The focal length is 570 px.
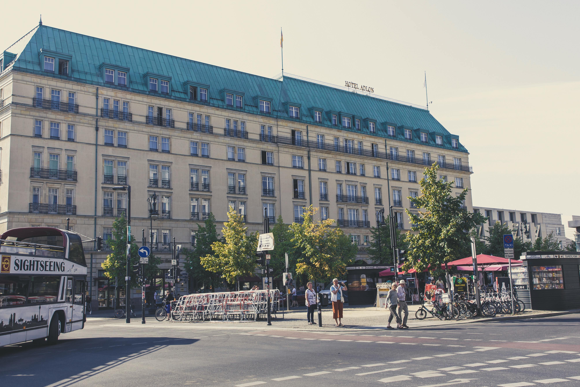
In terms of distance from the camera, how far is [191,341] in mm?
18132

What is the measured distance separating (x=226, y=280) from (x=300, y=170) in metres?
20.3

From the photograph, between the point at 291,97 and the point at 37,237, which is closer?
the point at 37,237

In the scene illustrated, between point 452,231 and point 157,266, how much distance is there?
29.9 m

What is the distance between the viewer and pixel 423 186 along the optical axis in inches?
1173

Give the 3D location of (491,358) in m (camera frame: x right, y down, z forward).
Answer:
(4.32, 3.53, 12.08)

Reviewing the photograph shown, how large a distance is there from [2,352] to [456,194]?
227ft

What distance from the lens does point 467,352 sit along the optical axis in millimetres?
13120

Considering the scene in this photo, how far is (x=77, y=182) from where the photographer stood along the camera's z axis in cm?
4918

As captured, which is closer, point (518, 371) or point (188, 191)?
point (518, 371)

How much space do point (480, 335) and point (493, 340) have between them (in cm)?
144

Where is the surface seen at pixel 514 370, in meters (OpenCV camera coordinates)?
(4.12, 3.25, 10.35)

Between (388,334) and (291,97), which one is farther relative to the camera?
(291,97)

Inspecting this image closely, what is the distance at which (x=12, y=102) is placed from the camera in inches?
1852

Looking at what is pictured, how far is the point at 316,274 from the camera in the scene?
46950mm

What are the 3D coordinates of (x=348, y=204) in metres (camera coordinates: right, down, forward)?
(6.96, 1.29, 67.25)

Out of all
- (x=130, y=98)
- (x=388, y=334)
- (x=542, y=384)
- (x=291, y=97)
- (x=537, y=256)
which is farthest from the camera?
(x=291, y=97)

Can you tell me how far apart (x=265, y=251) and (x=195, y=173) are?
31.2 m

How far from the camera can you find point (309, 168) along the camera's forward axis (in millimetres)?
64956

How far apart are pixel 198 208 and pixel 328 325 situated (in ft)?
113

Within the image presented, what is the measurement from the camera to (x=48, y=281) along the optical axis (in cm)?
1817

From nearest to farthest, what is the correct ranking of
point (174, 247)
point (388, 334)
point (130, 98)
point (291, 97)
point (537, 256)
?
point (388, 334) → point (537, 256) → point (174, 247) → point (130, 98) → point (291, 97)

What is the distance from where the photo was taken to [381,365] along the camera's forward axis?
1151cm
